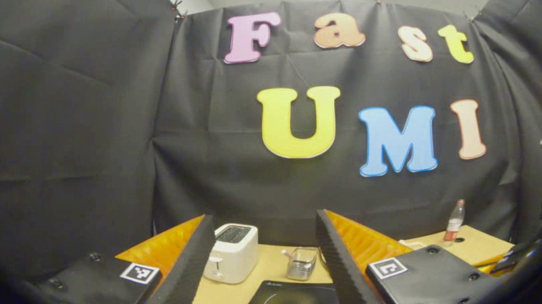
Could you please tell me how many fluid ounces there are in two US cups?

There are 16 US fluid ounces in two US cups.

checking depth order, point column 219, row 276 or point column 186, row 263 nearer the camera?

point column 186, row 263

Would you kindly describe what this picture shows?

A two-fingered gripper faces a light-coloured table holding a white appliance, a small metal container and a bottle, with colourful letters spelling "Fast UMI" on a black cloth backdrop behind.

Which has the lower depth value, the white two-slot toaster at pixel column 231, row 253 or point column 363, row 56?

white two-slot toaster at pixel column 231, row 253

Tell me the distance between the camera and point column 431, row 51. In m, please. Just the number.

0.785

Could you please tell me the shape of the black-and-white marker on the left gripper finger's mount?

Roughly square

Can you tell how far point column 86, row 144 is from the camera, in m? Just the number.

0.539

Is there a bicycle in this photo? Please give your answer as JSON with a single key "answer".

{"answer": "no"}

